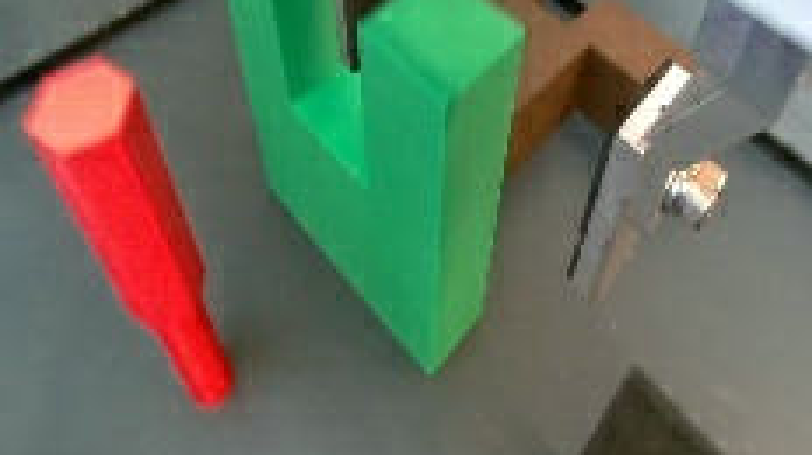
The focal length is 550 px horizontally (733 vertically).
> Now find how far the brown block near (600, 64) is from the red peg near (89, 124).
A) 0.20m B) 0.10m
A) 0.20m
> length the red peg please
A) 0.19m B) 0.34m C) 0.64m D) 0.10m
D) 0.10m
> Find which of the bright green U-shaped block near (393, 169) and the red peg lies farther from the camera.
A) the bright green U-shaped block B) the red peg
A) the bright green U-shaped block
